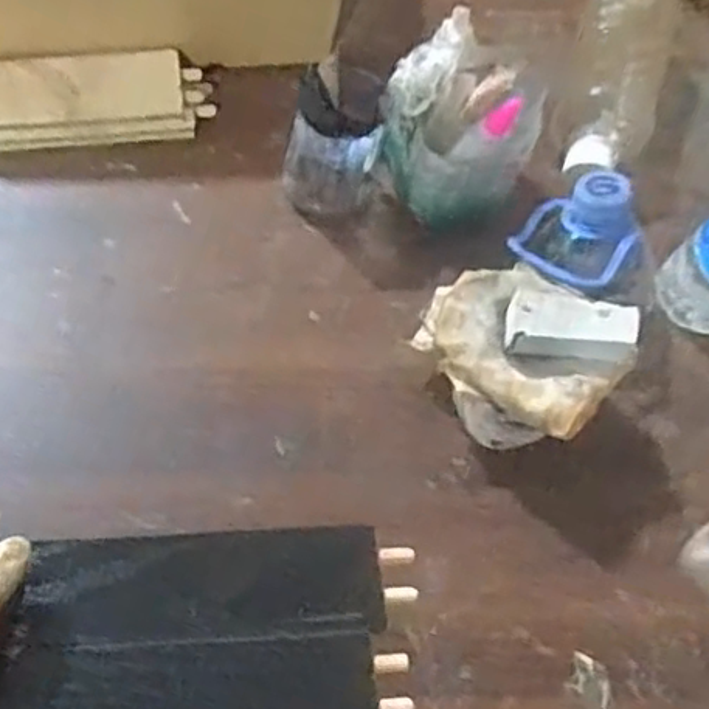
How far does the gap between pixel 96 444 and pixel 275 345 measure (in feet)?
0.457

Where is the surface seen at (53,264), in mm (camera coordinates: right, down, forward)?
(-213, -63, 596)

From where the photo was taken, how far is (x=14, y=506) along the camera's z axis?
51.6 centimetres

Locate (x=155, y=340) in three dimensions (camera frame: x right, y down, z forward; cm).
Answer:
(-13.8, -0.8, 58.6)

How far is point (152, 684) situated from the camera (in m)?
0.366

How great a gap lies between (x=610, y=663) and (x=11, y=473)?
1.266 feet

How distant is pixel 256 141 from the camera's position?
2.180 feet

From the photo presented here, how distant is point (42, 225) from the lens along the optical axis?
1.985 ft

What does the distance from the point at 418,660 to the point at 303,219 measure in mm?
318

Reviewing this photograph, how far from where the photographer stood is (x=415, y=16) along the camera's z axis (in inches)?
29.38

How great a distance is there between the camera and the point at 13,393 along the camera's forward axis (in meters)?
0.550

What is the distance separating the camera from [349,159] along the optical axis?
0.599 meters

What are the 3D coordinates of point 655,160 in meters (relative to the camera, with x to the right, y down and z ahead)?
(0.217, -0.139, 0.752)

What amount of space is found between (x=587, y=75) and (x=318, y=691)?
485mm

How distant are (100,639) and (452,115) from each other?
0.398 m

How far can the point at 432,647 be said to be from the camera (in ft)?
1.708

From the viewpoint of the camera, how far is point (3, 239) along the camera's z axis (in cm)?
59.2
